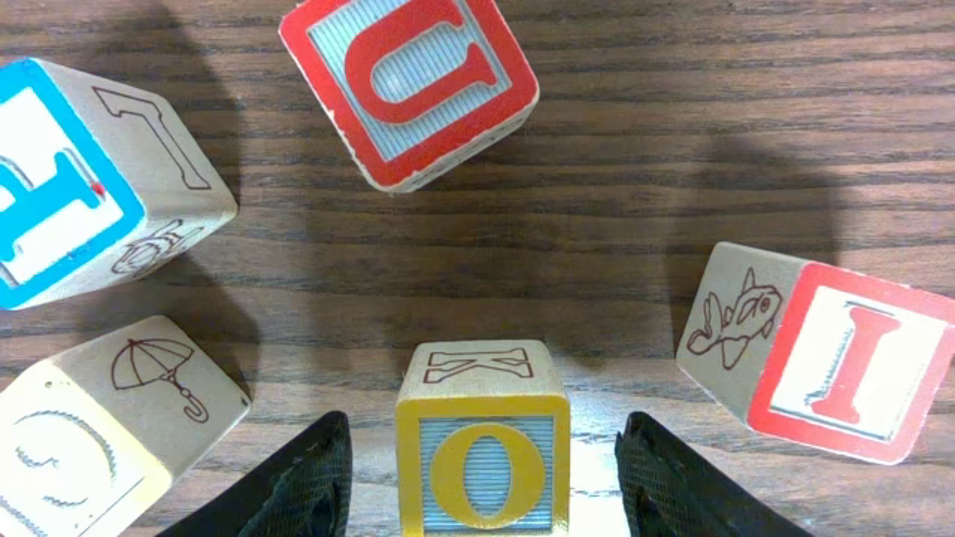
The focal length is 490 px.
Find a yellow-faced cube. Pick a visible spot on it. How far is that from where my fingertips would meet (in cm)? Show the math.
Where the fingertips would meet: at (476, 440), depth ~ 9.5 cm
Yellow-faced cube: at (482, 415), depth ~ 8.0 cm
Forward = object depth - fingertip depth = 8.0 - 9.5 = -1.5 cm
Right of the fingertips ~ 0.1 cm
Down from the fingertips ~ -0.9 cm
Distance = sqrt(forward**2 + right**2 + down**2) = sqrt((-1.5)**2 + 0.1**2 + (-0.9)**2) = 1.8 cm
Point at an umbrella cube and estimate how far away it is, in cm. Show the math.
Position in the image: (121, 409)
Opposite edges: (30, 367), (155, 498)
Apparent size = sqrt((155 - 30)**2 + (498 - 367)**2) = 181 px
Actual size ~ 3.0 cm
Distance = focal length * actual size / apparent size = 490 * 3.0 / 181 = 8.1 cm
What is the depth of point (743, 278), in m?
0.092
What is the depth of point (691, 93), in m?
0.101
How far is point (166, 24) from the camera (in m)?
0.098
